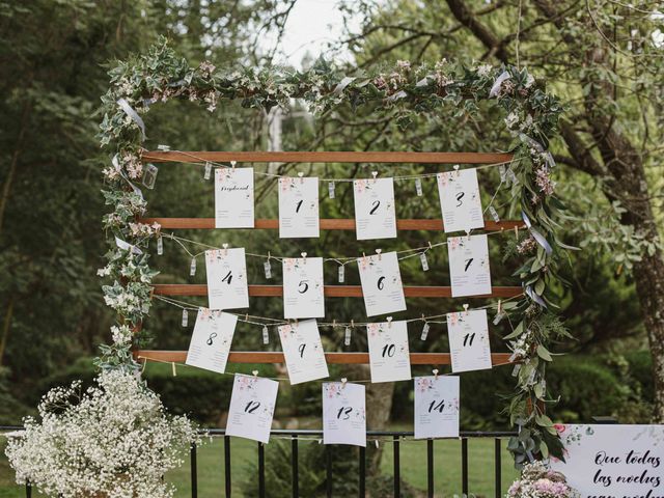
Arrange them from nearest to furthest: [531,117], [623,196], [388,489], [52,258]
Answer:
[531,117] → [623,196] → [388,489] → [52,258]

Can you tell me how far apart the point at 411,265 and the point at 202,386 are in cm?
341

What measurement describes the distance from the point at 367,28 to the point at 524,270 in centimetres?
323

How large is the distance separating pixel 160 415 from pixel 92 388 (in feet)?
1.11

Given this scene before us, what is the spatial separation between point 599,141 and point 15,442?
12.6 ft

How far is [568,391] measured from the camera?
31.1 feet

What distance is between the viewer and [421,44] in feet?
22.5

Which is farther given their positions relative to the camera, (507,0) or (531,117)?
(507,0)

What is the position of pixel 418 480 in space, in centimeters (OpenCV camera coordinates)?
(83, 222, 783)

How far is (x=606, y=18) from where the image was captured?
4.33m

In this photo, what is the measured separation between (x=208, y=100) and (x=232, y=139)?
4.31 m

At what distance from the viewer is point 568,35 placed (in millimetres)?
5277

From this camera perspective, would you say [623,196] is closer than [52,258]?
Yes

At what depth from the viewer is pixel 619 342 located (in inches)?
422

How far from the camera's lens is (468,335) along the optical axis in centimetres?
357

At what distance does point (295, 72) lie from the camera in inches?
140

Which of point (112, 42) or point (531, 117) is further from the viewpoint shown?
point (112, 42)

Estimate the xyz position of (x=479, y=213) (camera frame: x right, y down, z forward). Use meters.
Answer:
(0.64, -0.16, 3.55)

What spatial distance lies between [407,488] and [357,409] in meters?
3.15

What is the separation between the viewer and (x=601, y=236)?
4758 mm

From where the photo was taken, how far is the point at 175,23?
700 cm

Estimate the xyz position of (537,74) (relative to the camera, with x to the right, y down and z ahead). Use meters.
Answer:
(1.42, -1.21, 5.66)

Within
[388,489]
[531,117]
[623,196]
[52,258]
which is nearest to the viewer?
[531,117]
